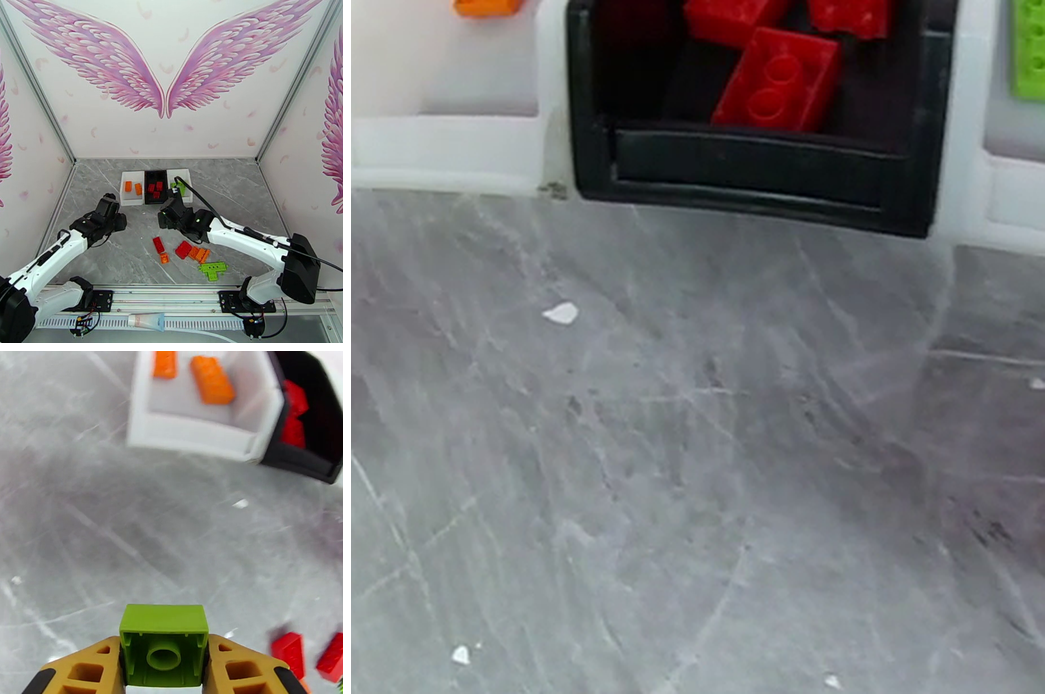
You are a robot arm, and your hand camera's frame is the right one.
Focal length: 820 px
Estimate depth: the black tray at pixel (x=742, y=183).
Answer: 25.4 centimeters.
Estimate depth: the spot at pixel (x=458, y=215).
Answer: 32.2 centimeters.
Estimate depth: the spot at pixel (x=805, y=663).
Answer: 23.5 centimeters.
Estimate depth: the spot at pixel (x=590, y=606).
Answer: 25.8 centimeters.
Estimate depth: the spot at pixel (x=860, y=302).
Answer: 26.8 centimeters.
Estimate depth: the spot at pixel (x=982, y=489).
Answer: 23.9 centimeters.
